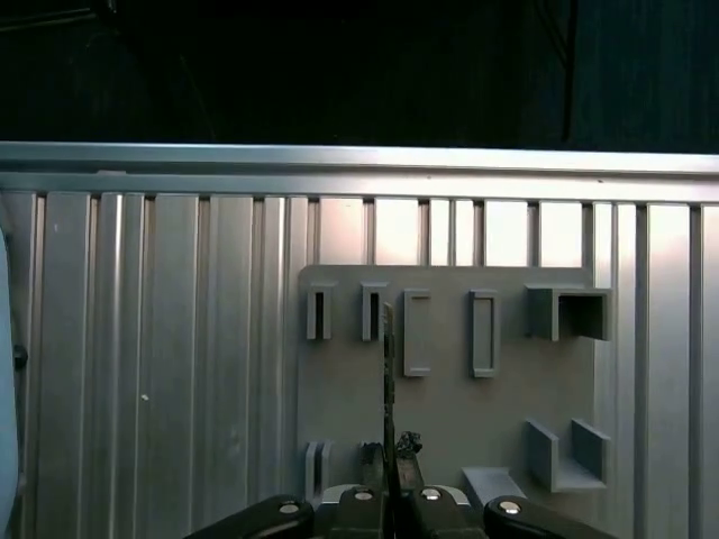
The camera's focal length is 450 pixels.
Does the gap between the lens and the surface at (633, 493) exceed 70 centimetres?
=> nope
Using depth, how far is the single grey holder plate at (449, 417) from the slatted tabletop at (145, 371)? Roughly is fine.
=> about 22 centimetres
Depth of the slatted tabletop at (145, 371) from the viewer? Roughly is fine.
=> about 32 centimetres
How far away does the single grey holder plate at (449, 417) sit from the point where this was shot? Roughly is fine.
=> about 31 centimetres
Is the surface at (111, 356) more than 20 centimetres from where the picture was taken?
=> yep
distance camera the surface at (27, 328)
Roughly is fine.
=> about 31 centimetres
